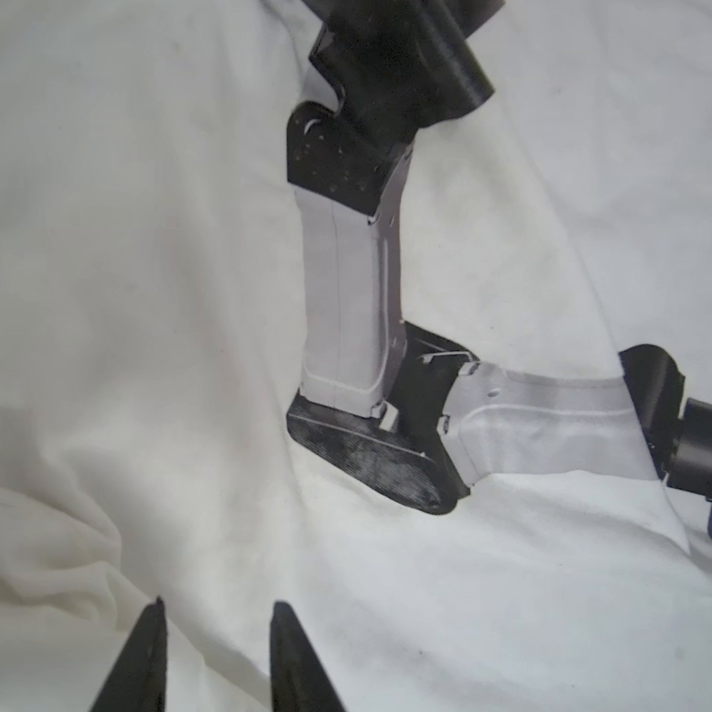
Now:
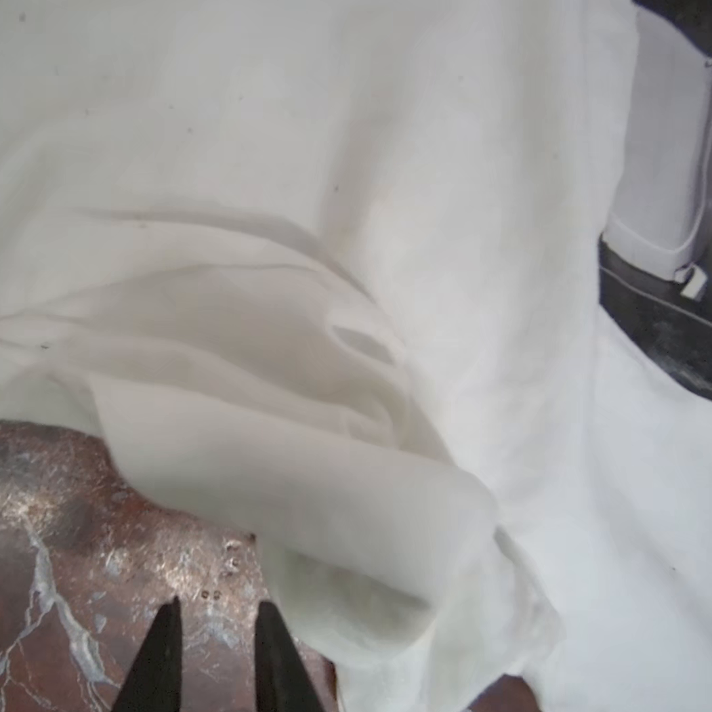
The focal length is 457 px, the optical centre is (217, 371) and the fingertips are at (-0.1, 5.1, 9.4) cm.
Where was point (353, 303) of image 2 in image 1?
[51, 522]
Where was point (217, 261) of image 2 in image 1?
out of view
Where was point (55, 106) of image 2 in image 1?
out of view
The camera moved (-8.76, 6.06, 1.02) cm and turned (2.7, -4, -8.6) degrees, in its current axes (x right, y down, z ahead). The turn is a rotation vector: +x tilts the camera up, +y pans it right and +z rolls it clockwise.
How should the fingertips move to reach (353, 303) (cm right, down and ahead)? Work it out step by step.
In image 1: (51, 522)
Lens distortion: small
Without the rotation = (51, 522) rotated by (-2.7, 4, 8.6) degrees = (62, 518)
Shift in x = 62 - 353 = -291 px
Pixels from centre = 62 - 217 = -155 px
Depth = (focal length * move right - pixels from centre * move ahead) / shift = (457 * (-8.76) - (-155) * 1.02) / (-291) = (-4003.32 - (-158.1)) / (-291) = -3845.22 / (-291) = 13.2 cm
Right of the camera = (x - centre x) * depth / focal length = (353 - 217) * 13.2 / 457 = 3.9 cm
Down from the camera = (y - centre y) * depth / focal length = (303 - 371) * 13.2 / 457 = -2.0 cm
From the fingertips = (right, down, depth) - fingertips = (3.9, -2.0, 13.2) - (-0.1, 5.1, 9.4) = (4.0, -7.1, 3.8) cm
Between the fingers? no
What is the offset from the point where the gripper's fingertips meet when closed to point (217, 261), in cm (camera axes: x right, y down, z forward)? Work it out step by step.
In image 1: out of view, so can't triangulate
Estimated depth: about 13.1 cm
Right of the camera: about 0.0 cm
Down from the camera: about -3.0 cm
From the fingertips = (right, down, depth) - fingertips = (0.0, -3.0, 13.1) - (-0.1, 5.1, 9.4) = (0.1, -8.1, 3.7) cm
Between the fingers? no
